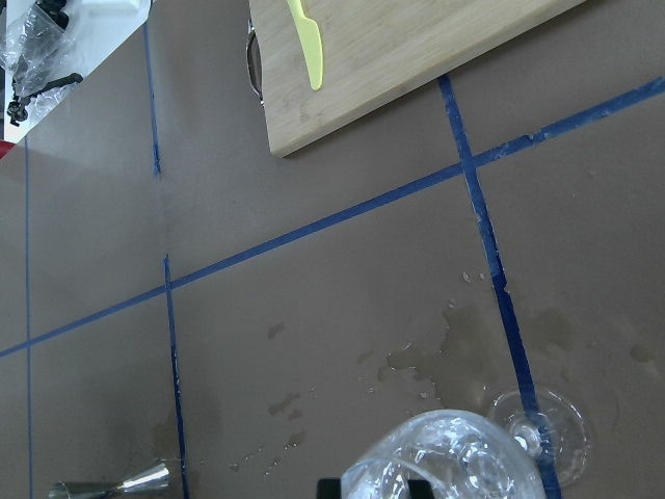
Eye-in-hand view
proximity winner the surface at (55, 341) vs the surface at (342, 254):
The surface at (342, 254).
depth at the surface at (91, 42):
102.0 centimetres.
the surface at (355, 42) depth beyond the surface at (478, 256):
7.3 centimetres.
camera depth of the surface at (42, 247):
83.6 centimetres.
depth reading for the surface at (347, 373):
43.3 centimetres.
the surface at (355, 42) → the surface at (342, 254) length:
19.7 centimetres.
